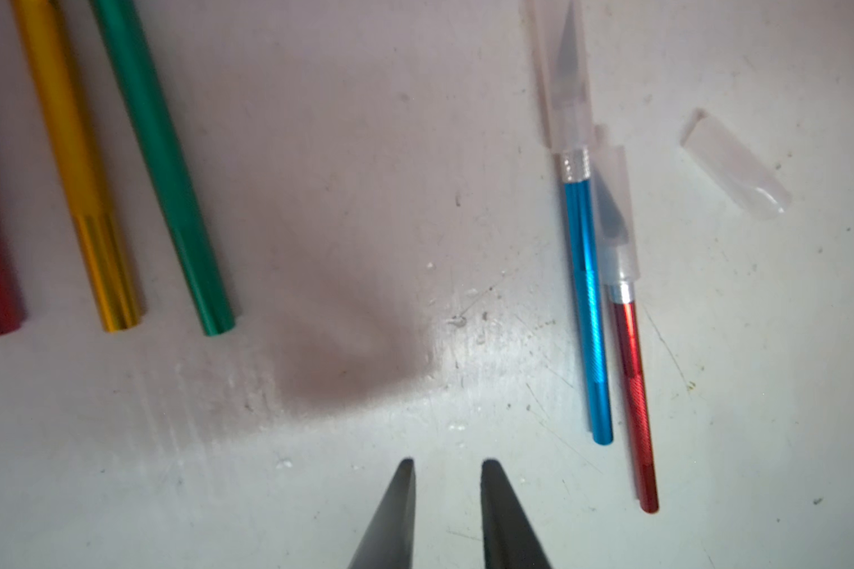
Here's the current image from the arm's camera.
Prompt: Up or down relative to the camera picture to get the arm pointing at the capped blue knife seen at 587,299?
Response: up

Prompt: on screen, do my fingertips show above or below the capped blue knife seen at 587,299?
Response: below

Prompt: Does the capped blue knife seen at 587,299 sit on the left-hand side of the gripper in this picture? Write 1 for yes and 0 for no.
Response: 0

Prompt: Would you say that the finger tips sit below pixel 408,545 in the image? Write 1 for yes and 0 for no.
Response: 0

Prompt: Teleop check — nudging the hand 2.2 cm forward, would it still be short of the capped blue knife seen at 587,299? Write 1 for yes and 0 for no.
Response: 1

